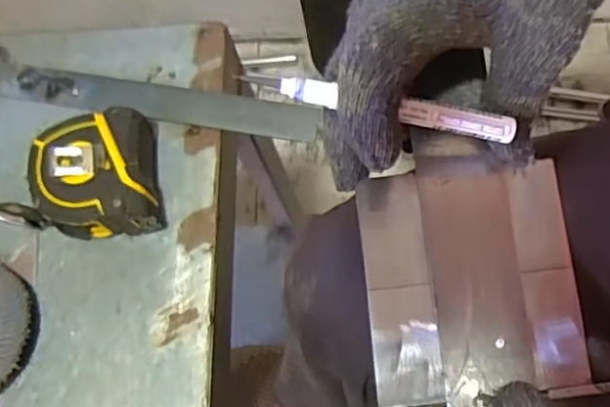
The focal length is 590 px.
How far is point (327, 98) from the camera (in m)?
0.249
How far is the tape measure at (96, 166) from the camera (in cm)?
36.1
